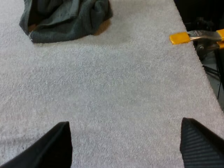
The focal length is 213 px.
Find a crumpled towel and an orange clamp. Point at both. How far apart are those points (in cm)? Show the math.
Crumpled towel: pixel (64, 17), depth: about 41.7 cm
Orange clamp: pixel (194, 37), depth: about 39.5 cm
Difference across the image: about 24.6 cm
Depth difference = 41.7 - 39.5 = 2.2 cm
Distance = sqrt(difference across the image^2 + depth difference^2) = sqrt(24.6^2 + 2.2^2) = 24.7 cm
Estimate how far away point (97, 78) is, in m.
0.364
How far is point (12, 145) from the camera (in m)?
0.300
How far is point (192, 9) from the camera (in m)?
0.885
